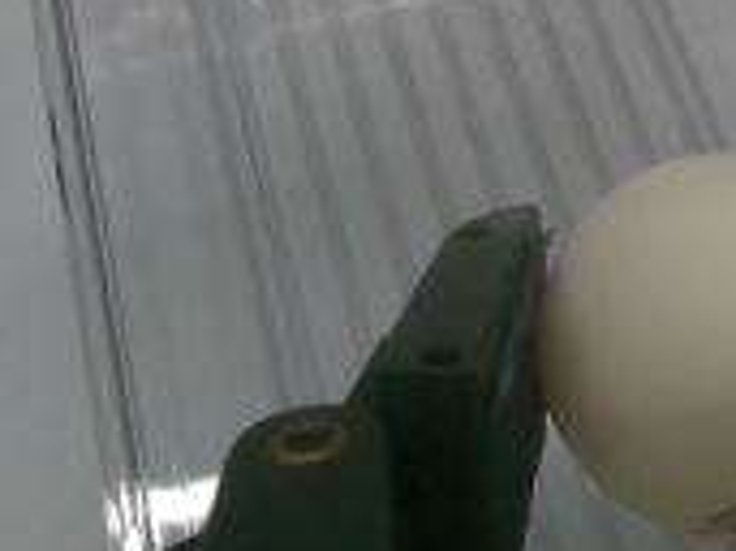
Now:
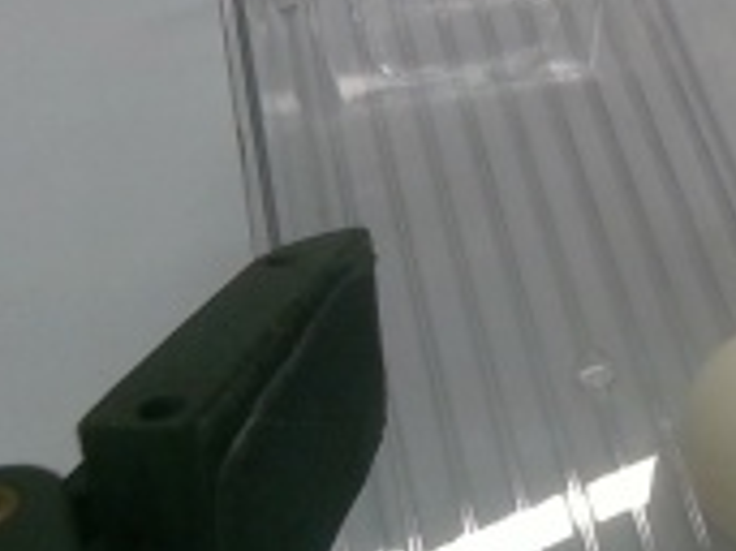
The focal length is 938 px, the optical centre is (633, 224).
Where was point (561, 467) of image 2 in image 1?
hidden
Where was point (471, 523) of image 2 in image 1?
hidden
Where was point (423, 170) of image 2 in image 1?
[343, 103]
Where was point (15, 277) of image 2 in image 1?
out of view
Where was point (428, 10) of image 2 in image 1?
out of view
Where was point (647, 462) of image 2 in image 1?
hidden
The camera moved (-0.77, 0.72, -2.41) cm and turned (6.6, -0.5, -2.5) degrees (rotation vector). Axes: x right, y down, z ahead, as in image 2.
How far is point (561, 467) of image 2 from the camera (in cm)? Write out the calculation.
In image 1: hidden, so can't triangulate
Depth by eye ≈ 18.1 cm
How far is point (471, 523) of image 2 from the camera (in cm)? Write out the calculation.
In image 1: hidden, so can't triangulate
Depth by eye ≈ 17.4 cm
